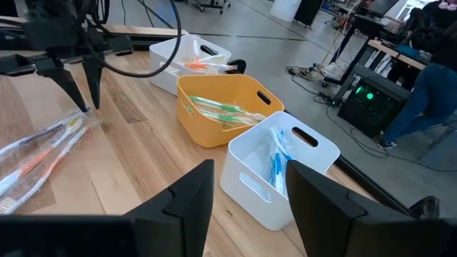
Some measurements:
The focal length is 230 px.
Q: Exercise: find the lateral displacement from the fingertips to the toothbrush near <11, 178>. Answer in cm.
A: left 27.8 centimetres
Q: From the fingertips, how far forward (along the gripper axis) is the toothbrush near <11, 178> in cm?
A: 14.7 centimetres
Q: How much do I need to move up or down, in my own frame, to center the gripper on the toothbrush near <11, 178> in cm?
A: down 10.1 centimetres
